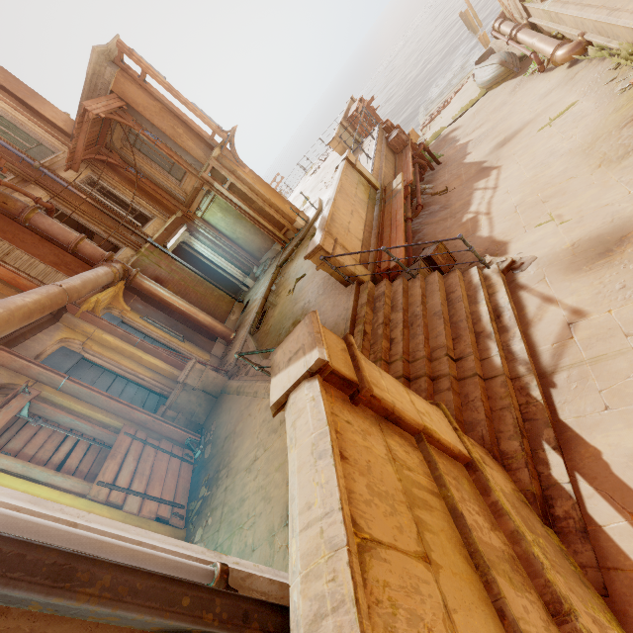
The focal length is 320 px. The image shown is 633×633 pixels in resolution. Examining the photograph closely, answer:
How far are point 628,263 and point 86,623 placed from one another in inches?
250

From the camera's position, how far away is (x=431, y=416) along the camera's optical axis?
294 centimetres

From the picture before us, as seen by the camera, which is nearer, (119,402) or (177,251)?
(119,402)

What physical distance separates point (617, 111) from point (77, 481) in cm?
1269

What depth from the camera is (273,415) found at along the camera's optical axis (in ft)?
7.35

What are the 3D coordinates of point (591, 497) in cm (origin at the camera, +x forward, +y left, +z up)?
(320, -279, -184)

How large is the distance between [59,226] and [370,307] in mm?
10068

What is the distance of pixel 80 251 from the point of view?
10102 mm

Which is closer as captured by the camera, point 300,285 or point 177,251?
point 300,285

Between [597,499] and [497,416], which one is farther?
[497,416]

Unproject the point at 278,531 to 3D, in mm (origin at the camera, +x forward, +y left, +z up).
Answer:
(3291, 396, -2237)

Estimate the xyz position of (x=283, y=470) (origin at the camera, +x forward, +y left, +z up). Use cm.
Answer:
(384, 40, -186)

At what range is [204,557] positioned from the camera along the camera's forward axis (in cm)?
152

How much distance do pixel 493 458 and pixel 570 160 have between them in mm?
7345

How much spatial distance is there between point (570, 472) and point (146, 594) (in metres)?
4.18

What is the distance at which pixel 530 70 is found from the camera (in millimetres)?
13961

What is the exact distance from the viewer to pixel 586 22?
986 centimetres

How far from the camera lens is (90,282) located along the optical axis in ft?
25.8

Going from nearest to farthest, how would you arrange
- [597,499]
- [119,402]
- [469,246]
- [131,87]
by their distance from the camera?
[597,499] < [469,246] < [119,402] < [131,87]

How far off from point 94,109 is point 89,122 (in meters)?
0.55

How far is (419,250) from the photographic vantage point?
29.6 feet

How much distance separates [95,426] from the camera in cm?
556

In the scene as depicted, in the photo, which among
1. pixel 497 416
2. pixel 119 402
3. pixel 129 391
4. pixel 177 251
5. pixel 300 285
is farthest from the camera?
pixel 177 251
